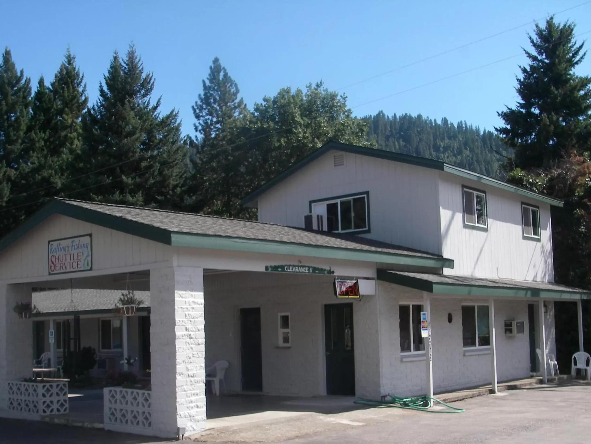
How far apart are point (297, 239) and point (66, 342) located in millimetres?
18478

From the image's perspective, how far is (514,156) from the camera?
1497 inches

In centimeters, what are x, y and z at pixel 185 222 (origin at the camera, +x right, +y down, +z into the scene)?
(-208, 0, 1306)

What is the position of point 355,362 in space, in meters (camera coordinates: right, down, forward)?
(1.38, 3.23, 15.80)

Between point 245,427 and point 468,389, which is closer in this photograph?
point 245,427

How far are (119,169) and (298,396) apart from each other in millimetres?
22080

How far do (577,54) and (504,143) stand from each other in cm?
637

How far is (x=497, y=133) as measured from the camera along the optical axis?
39.8m

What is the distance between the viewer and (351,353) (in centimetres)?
1636

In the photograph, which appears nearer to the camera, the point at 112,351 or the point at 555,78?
the point at 112,351

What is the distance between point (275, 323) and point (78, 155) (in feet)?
74.3

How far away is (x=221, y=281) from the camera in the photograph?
752 inches

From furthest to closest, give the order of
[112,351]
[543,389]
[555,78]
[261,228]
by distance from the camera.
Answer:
1. [555,78]
2. [112,351]
3. [543,389]
4. [261,228]

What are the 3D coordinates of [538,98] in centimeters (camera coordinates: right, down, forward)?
(1368, -695, 3875)

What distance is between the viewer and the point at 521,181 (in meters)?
27.8

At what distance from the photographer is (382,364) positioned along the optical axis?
50.4 feet

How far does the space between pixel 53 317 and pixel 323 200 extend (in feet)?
43.6

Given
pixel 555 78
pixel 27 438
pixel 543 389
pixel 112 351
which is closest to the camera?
pixel 27 438

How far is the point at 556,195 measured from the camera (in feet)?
90.9

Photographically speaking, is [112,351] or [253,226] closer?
[253,226]

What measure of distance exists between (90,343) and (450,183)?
17654 mm

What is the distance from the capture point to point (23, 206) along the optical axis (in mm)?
39310

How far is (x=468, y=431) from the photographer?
11.7 metres
